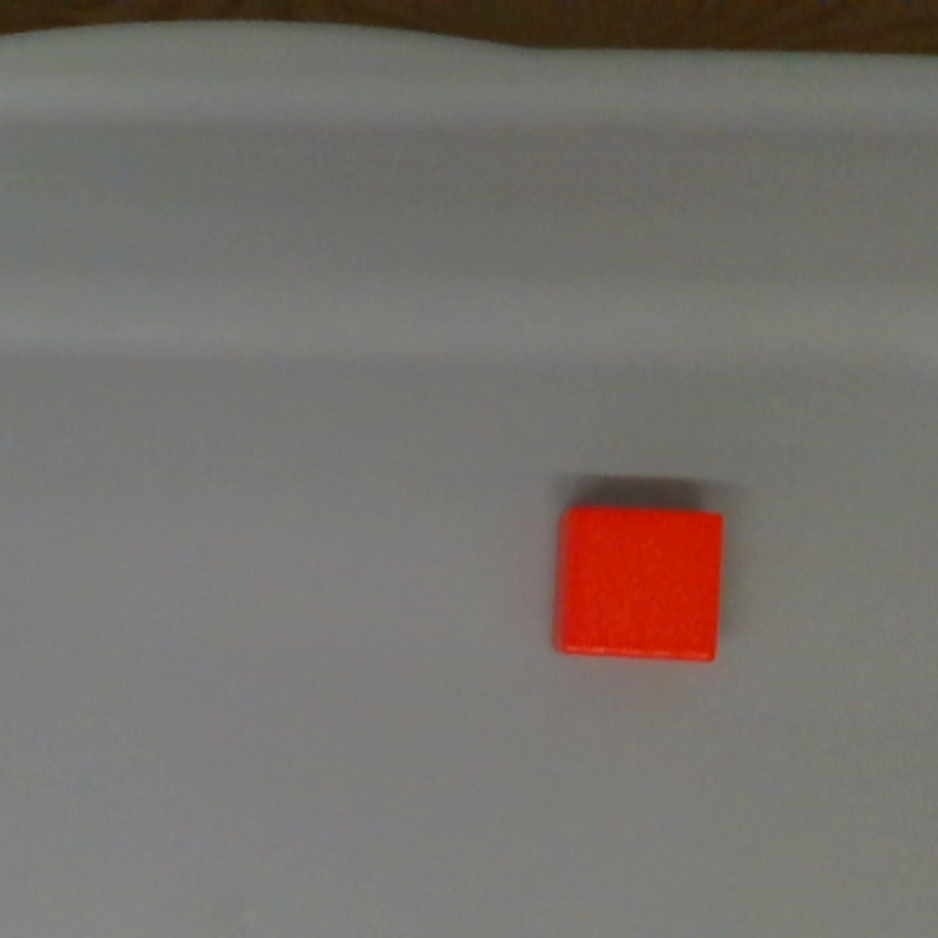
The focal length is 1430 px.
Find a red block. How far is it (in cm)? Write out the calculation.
Location: (638, 570)
Edges: (561, 579), (721, 587)
Size in the image = √((721 - 561)² + (587 - 579)²) = 160 px
Physical size ≈ 4.6 cm
Distance = focal length · physical size / size in the image = 1430 · 4.6 / 160 = 41.1 cm
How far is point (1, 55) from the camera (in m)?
0.35
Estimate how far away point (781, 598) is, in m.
0.44
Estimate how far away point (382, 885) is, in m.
0.44
